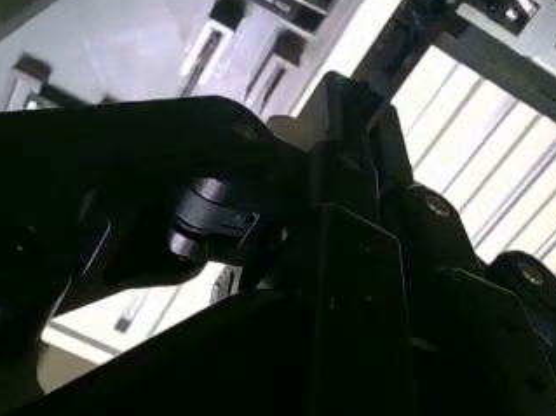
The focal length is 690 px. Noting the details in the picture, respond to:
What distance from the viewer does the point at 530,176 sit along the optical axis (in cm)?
38.6

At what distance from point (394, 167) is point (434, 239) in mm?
25

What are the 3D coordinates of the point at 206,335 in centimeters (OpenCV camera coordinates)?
(-0.8, 1.4, 8.0)

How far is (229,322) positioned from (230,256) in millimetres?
28

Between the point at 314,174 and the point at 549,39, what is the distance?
98 millimetres

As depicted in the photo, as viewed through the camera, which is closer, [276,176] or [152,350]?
[152,350]

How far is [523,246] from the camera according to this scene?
41.3cm

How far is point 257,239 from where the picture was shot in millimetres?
111

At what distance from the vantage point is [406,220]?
0.383 feet

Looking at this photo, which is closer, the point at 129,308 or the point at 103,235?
the point at 103,235

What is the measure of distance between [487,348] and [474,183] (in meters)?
0.323

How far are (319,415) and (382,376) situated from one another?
0.42 inches

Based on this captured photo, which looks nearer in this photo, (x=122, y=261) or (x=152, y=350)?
(x=152, y=350)

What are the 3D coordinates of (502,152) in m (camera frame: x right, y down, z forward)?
(0.127, -0.031, 0.379)

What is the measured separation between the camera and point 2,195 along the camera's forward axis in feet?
0.259

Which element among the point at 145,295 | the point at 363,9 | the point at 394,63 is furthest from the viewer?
the point at 145,295

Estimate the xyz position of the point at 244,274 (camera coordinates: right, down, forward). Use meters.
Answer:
(-0.005, 0.010, 0.111)

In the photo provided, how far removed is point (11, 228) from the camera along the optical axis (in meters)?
0.076

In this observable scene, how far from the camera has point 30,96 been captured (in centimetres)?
37.4

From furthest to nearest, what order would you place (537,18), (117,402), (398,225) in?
(537,18), (398,225), (117,402)

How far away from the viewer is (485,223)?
0.406m

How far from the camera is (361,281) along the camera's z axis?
86 millimetres

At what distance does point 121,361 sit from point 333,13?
0.296 metres
